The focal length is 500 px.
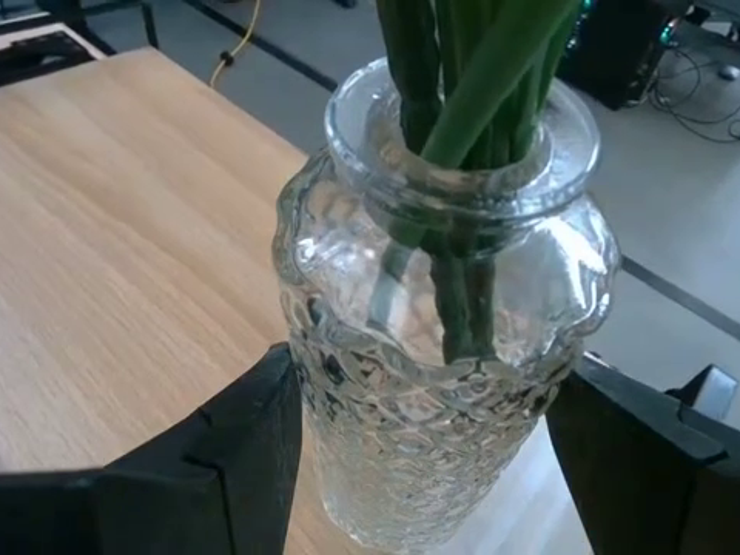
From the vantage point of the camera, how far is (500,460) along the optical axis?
10.4cm

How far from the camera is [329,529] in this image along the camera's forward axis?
16.7 centimetres

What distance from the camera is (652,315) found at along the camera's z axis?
1.583 meters

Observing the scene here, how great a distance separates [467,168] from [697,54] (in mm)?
3182

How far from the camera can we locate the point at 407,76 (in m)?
0.069

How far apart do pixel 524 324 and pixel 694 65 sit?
328.1 centimetres

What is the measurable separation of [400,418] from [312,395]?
0.065 feet

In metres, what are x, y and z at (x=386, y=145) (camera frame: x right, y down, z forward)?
(0.002, -0.020, 0.075)

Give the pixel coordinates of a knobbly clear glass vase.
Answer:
(444, 333)

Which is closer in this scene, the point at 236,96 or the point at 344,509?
the point at 344,509

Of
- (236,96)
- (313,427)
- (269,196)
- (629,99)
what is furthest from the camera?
(629,99)

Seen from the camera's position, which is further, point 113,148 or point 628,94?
point 628,94

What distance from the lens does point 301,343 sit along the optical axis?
0.282 ft

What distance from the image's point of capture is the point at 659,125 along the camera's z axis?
2.362 metres

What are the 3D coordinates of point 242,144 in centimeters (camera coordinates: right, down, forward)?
(-7.5, -7.9, 29.7)

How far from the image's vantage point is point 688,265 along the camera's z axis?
1745 mm

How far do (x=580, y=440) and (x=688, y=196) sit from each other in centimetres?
234.6

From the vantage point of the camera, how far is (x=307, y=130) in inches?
79.73
